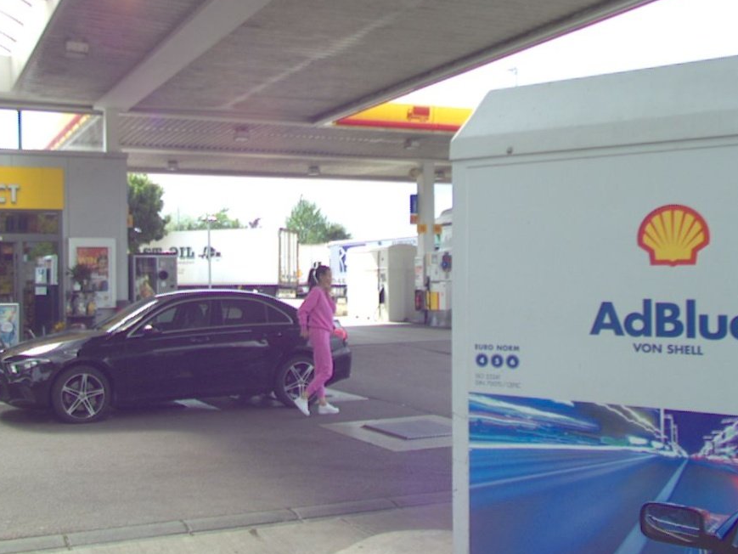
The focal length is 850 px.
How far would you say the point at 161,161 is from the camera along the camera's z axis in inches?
983

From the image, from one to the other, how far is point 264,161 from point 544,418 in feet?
56.6

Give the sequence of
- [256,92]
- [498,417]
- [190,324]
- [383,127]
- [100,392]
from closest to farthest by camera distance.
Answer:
[100,392] → [498,417] → [190,324] → [256,92] → [383,127]

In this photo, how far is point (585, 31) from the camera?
347cm

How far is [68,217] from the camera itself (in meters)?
16.2

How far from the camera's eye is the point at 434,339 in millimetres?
21193

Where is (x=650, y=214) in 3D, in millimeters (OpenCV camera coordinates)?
(1039, -230, 3395)

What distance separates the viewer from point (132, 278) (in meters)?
16.8

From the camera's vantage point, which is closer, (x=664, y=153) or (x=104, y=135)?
(x=664, y=153)

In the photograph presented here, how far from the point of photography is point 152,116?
57.5ft

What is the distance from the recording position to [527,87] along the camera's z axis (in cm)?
368

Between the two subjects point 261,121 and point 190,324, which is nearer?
point 190,324

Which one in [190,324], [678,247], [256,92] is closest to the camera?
[678,247]

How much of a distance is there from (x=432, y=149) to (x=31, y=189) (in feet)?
40.0

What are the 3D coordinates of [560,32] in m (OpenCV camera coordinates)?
(0.74, -0.94, 3.50)

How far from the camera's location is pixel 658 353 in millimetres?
3419

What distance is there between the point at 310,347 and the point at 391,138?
1354 cm

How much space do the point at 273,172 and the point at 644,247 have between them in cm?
2590

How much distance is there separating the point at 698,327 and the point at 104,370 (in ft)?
24.9

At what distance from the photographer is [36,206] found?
15869mm

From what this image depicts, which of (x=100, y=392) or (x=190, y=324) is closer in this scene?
(x=100, y=392)

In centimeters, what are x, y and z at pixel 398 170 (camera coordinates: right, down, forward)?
(94, -350, 2908)

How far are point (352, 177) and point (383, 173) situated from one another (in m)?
1.45
